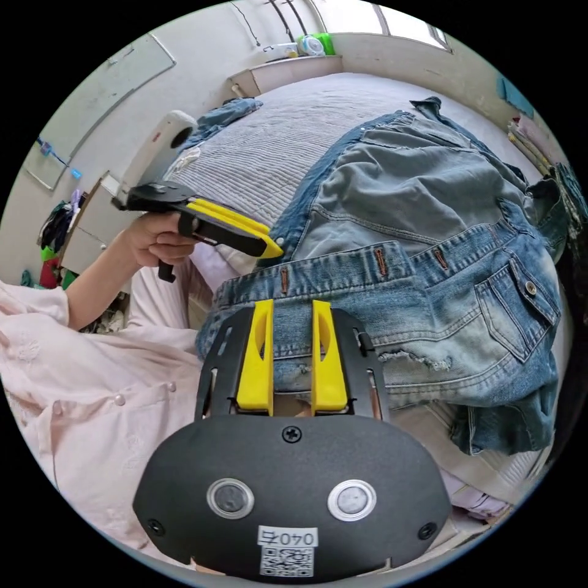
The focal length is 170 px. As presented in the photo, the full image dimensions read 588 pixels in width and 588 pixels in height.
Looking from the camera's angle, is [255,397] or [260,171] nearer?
[255,397]

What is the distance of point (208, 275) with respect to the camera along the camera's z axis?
0.250 metres

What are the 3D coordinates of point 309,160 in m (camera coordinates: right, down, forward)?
(0.024, -0.252, 0.248)

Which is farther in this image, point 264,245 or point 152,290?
point 152,290

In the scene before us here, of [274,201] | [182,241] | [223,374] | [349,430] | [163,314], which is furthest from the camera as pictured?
[163,314]

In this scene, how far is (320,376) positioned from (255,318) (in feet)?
0.162

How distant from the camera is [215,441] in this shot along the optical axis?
4.0 cm

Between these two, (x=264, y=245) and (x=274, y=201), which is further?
(x=274, y=201)

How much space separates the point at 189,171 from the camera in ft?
1.252

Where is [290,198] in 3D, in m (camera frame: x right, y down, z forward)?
(-0.009, -0.148, 0.223)

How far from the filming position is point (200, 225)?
128 mm

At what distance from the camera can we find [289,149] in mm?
281

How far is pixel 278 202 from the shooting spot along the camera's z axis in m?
0.229

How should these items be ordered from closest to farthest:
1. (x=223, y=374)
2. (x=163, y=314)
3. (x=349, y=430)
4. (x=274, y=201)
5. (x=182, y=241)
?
(x=349, y=430) → (x=223, y=374) → (x=182, y=241) → (x=274, y=201) → (x=163, y=314)

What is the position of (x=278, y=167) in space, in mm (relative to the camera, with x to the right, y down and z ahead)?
(-33, -244, 259)

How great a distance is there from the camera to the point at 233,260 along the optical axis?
23.3 cm

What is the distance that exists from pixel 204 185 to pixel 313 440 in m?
0.474

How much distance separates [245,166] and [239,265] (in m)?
0.246

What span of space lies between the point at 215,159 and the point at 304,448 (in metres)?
0.587

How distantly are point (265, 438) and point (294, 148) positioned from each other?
43.2cm

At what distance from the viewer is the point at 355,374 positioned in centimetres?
6.9

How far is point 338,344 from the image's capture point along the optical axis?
8.4 cm
